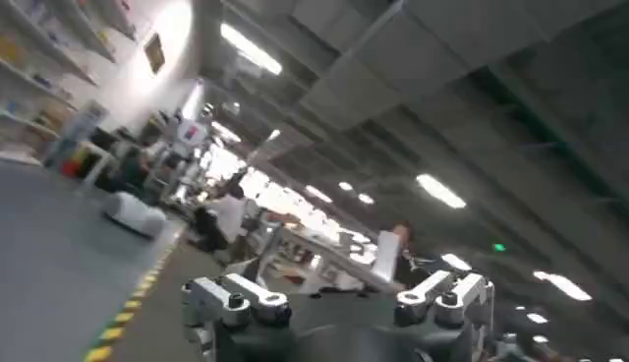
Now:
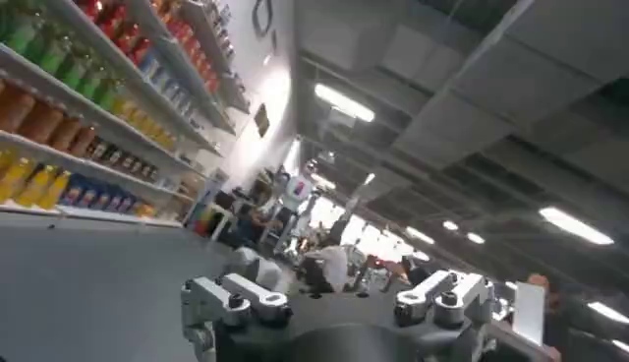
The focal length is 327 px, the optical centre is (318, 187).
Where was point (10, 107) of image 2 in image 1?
out of view
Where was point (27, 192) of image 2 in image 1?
out of view
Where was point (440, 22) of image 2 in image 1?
out of view
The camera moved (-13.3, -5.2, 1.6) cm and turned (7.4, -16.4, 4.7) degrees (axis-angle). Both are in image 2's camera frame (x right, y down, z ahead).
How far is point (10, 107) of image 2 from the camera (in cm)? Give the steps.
Match in image 1: out of view, so can't triangulate
Estimated depth ≈ 134.2 cm
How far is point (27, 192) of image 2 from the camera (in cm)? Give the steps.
Match in image 1: out of view, so can't triangulate
Estimated depth ≈ 164.5 cm
